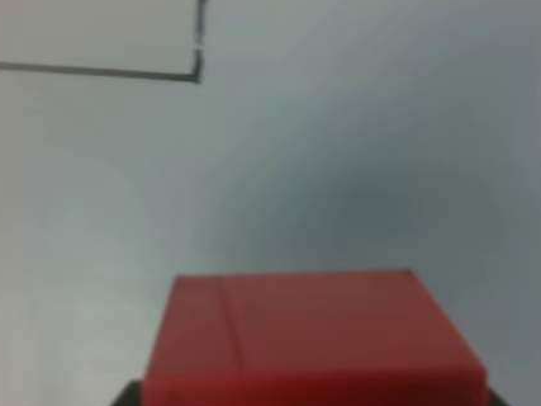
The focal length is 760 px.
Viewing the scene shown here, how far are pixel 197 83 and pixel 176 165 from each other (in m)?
0.027

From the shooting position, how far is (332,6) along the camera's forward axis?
0.241 meters

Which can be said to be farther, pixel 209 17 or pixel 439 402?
pixel 209 17

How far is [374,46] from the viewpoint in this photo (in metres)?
0.242

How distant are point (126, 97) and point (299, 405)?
0.541 ft

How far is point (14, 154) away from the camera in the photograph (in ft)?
0.791

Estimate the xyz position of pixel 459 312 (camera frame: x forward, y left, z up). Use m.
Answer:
(0.242, -0.060, -0.035)

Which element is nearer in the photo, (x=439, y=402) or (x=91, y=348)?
(x=439, y=402)

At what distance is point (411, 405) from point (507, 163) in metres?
0.161

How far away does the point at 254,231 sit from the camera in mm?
242

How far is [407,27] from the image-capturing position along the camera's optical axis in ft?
0.793

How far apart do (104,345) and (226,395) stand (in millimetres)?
156

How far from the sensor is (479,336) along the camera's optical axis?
242mm

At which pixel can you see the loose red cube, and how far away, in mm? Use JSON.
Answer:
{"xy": [316, 401], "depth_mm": 95}

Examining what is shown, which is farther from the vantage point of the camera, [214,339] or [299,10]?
[299,10]

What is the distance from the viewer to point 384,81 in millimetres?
242

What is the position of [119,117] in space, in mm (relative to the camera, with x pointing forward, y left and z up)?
(241, 48, 27)

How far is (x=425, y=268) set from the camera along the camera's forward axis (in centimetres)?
24.2
